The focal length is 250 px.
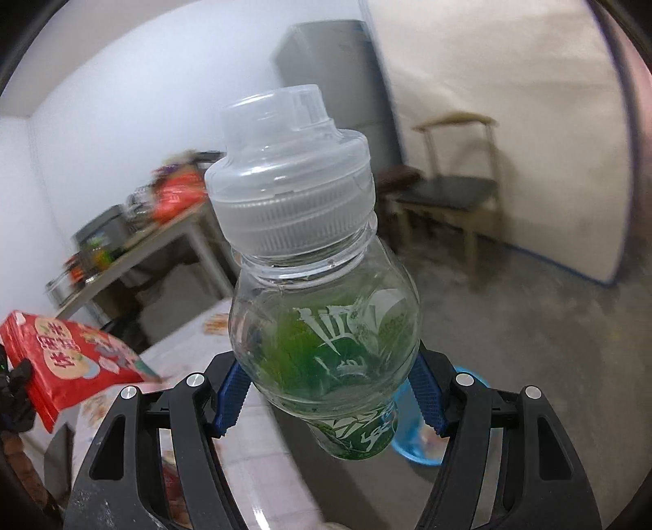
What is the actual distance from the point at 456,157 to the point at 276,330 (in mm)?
1448

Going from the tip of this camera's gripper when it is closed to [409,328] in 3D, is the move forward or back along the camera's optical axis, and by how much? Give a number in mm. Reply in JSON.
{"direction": "back", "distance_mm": 50}

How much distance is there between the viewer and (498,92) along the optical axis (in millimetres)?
746

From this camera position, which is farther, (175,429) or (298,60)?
(298,60)

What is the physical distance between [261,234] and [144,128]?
2.28 m

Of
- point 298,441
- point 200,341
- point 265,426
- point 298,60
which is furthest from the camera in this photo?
point 298,60

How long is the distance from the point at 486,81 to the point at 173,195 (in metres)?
1.50

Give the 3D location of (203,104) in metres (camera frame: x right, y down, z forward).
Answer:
(-1.039, -1.317, 1.500)

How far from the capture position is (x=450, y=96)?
994 mm

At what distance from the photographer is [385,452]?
1.829 feet

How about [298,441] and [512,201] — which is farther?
[512,201]

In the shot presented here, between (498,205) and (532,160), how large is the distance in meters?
0.30

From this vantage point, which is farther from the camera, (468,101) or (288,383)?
(468,101)

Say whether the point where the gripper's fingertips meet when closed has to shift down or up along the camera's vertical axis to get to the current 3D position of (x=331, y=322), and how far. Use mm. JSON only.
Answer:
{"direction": "up", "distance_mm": 22}

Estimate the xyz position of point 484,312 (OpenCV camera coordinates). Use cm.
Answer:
(59.9, 17.1, 85.4)

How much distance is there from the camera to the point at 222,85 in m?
1.50

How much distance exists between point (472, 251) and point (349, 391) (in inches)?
39.15

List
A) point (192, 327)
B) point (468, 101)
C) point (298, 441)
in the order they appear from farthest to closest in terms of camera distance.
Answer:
point (468, 101) > point (298, 441) > point (192, 327)

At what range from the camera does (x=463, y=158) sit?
1.13 metres

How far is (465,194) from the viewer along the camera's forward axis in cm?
86.2

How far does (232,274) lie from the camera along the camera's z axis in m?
1.58

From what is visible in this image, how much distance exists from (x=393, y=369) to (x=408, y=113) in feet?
5.53

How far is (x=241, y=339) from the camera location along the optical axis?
77 mm

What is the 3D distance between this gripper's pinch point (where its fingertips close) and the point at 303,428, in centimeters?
76.4

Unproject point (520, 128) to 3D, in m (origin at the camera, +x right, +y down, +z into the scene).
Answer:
(0.839, -0.627, 0.750)

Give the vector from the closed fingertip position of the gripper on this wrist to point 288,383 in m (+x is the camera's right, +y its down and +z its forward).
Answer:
(-0.015, 0.001, -0.055)

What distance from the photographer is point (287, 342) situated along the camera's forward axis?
2.73 inches
